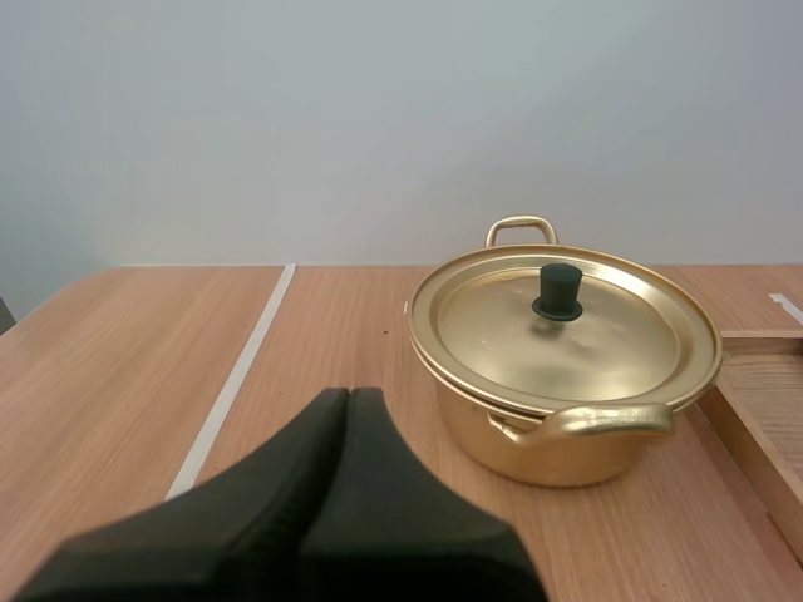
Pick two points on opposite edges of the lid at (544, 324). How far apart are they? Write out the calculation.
Actual span: about 16.4 cm
Edge pixels: (433, 272), (695, 395)
Span in pixels = sqrt((695 - 433)^2 + (395 - 272)^2) = 289 px
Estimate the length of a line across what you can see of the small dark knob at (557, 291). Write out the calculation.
Actual span: about 3.1 cm
Edge pixels: (557, 264), (557, 320)
Span in pixels = 320 - 264 = 56 px
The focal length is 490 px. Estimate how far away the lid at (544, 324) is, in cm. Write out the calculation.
Depth = focal length * actual span / span in pixels = 490 * 16.4 / 289 = 27.8 cm
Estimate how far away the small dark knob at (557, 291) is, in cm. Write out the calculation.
Depth = focal length * actual span / span in pixels = 490 * 3.1 / 56 = 27.1 cm
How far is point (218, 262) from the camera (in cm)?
50.5
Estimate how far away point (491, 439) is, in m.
0.249
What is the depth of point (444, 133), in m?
0.427
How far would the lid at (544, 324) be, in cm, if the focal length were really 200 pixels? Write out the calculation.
Depth = focal length * actual span / span in pixels = 200 * 16.4 / 289 = 11.3 cm
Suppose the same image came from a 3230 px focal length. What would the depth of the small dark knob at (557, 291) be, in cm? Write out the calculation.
Depth = focal length * actual span / span in pixels = 3230 * 3.1 / 56 = 178.8 cm
